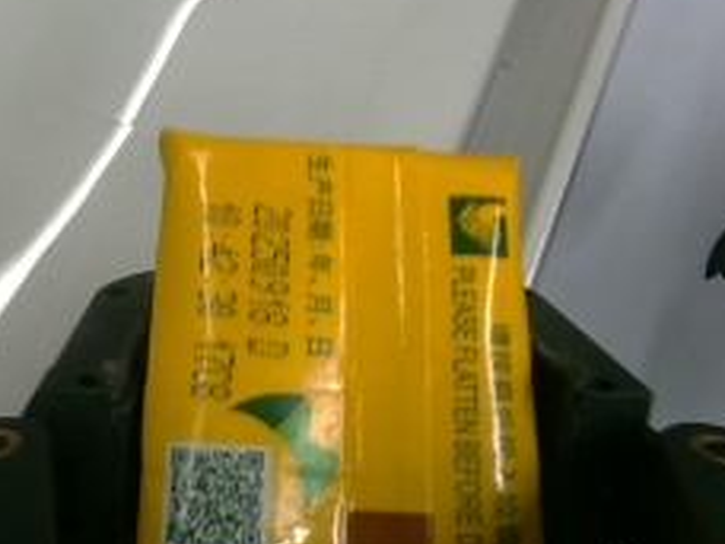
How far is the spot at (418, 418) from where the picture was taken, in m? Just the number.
0.072

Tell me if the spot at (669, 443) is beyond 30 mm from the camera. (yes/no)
Yes

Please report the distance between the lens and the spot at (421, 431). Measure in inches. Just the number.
2.8

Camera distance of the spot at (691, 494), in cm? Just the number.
6.6

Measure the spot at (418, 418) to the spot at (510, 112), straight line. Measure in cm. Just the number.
14.9

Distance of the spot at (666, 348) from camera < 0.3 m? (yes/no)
Yes

